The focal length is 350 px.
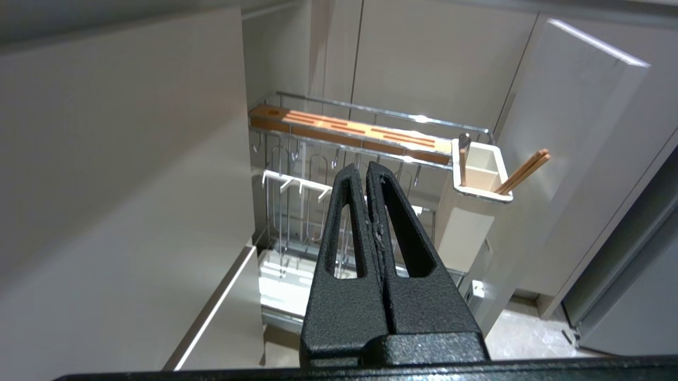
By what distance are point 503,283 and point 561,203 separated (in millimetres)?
152

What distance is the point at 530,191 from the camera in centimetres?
46.2

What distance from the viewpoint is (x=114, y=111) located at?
0.235 m

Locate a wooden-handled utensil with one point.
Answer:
(463, 153)

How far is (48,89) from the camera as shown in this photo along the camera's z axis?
0.616ft

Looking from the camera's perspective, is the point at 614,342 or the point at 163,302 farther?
the point at 614,342

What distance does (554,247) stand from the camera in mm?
855

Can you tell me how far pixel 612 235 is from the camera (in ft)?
2.692

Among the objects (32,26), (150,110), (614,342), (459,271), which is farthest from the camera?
(614,342)

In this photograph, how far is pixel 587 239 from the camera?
0.818 metres

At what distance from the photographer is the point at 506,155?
598mm

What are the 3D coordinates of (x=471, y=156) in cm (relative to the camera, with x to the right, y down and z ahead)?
(22.7, -6.6, 57.5)

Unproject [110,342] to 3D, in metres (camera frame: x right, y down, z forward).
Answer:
(-0.187, 0.122, 0.285)

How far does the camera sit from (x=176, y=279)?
1.188 feet

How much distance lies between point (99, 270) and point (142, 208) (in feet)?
0.184

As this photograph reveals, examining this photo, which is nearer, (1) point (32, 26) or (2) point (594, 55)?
(1) point (32, 26)

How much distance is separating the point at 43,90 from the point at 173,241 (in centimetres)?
18.7

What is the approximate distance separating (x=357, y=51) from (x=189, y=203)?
1.690ft
